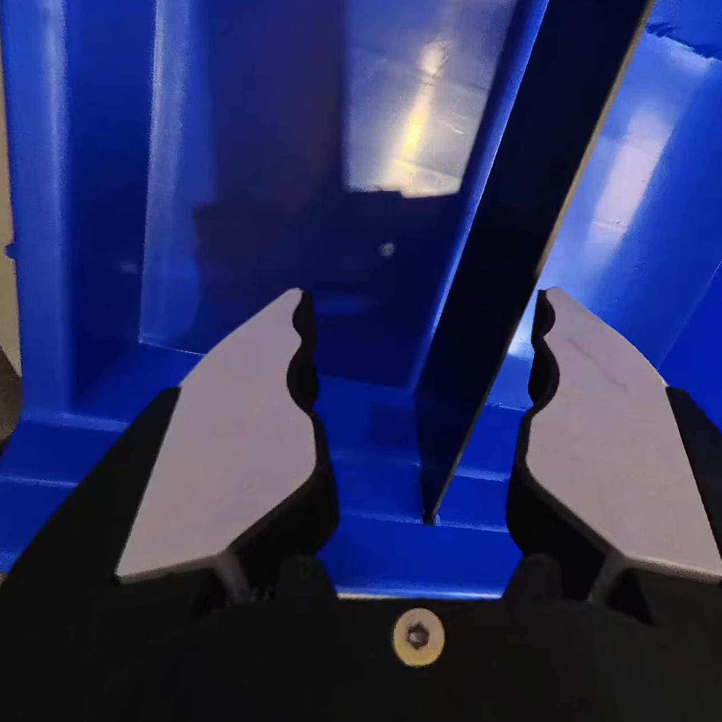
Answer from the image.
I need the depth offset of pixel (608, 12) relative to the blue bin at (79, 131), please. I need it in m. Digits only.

-0.039

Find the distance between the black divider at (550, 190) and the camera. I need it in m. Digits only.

0.125

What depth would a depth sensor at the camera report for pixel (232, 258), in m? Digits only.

0.206

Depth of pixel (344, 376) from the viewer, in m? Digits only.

0.237

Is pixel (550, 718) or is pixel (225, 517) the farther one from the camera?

pixel (225, 517)

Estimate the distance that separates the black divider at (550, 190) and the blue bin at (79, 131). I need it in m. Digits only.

0.142

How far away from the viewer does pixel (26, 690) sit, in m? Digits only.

0.059

